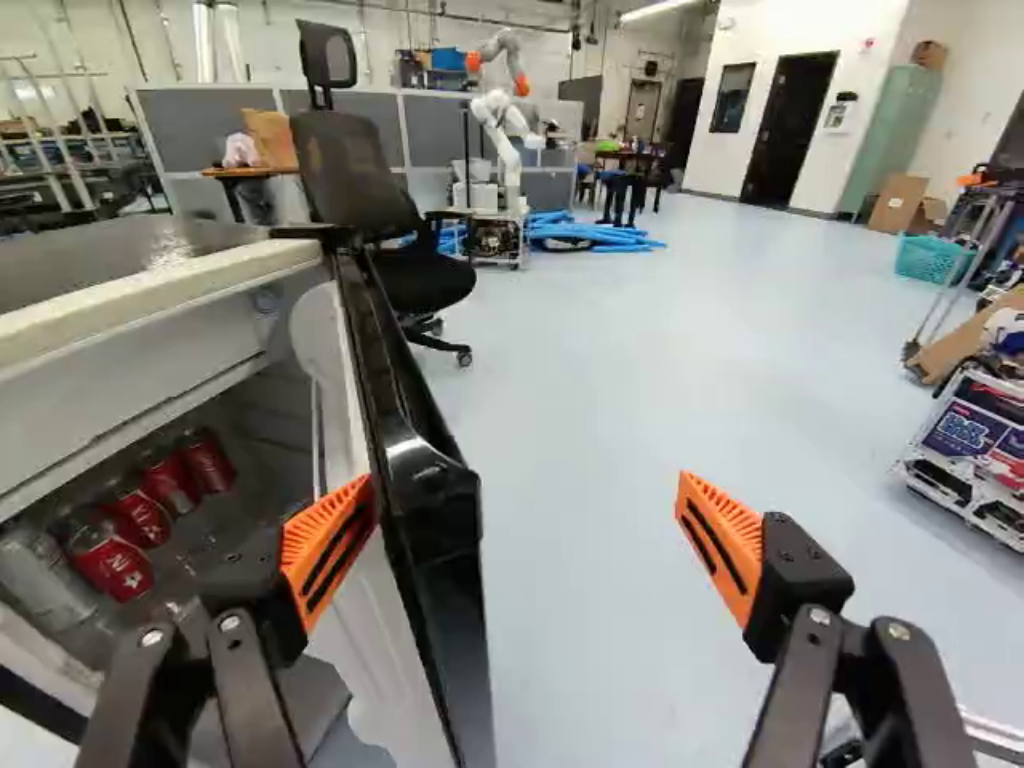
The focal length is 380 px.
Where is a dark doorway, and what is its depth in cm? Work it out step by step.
Pixel: (786, 128)
Edges: (761, 118), (812, 134)
Apparent span = sqrt((812 - 761)^2 + (134 - 118)^2) = 53 px
Real span ≈ 80.9 cm
Depth = focal length * real span / apparent span = 380 * 80.9 / 53 = 580.0 cm
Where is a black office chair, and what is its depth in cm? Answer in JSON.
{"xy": [368, 191], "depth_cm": 152.0}
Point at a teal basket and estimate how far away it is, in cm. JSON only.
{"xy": [933, 256], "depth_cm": 314.4}
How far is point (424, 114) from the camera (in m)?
3.14
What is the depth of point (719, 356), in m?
1.97
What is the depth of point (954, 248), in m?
3.03
